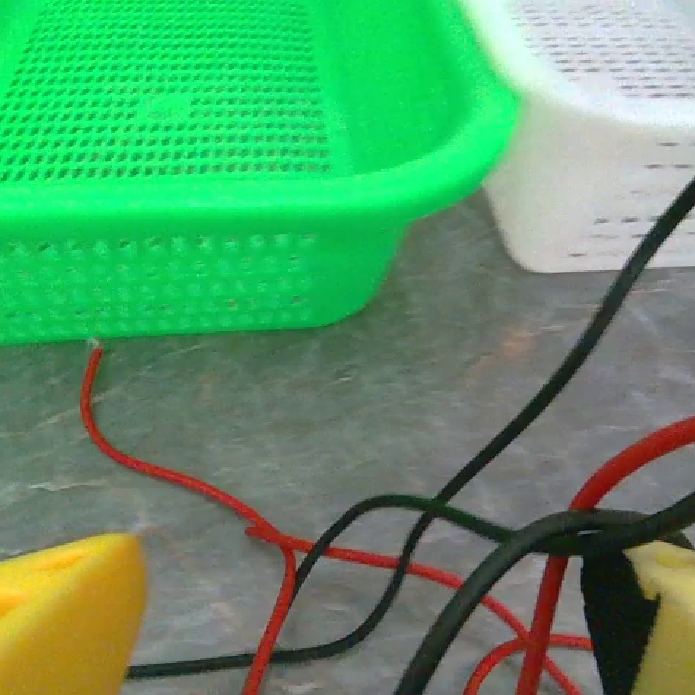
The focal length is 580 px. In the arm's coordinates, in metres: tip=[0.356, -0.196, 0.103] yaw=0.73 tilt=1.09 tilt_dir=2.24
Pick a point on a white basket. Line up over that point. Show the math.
White basket: pixel (577, 64)
Where the gripper would land: (327, 655)
Offset right in the image ≈ 0.146 m
Offset up in the image ≈ 0.327 m
Image right, in the arm's axes = (cos(yaw), sin(yaw)) = (cos(0.73), sin(0.73)) = (0.745, 0.667)
Image up, in the arm's axes = (-sin(yaw), cos(yaw)) = (-0.667, 0.745)
Move = offset right × image right + offset up × image up = 0.146 × (0.745, 0.667) + 0.327 × (-0.667, 0.745) = (-0.109, 0.341) m
Goal = tip + move = (0.356, -0.196) + (-0.109, 0.341) = (0.247, 0.145) m
Distance to move = √((-0.109)² + 0.341²) = 0.358 m
Lined up to begin with (within 0.02 m)? 0.358 ≥ 0.02, so no
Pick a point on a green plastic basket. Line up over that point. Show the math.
Green plastic basket: pixel (267, 193)
Where the gripper would land: (327, 655)
Offset right in the image ≈ -0.021 m
Offset up in the image ≈ 0.082 m
Image right, in the arm's axes = (cos(yaw), sin(yaw)) = (cos(0.73), sin(0.73)) = (0.745, 0.667)
Image up, in the arm's axes = (-sin(yaw), cos(yaw)) = (-0.667, 0.745)
Move = offset right × image right + offset up × image up = -0.021 × (0.745, 0.667) + 0.082 × (-0.667, 0.745) = (-0.070, 0.047) m
Goal = tip + move = (0.356, -0.196) + (-0.070, 0.047) = (0.286, -0.149) m
Distance to move = √((-0.070)² + 0.047²) = 0.084 m
Lined up to begin with (within 0.02 m)? 0.084 ≥ 0.02, so no
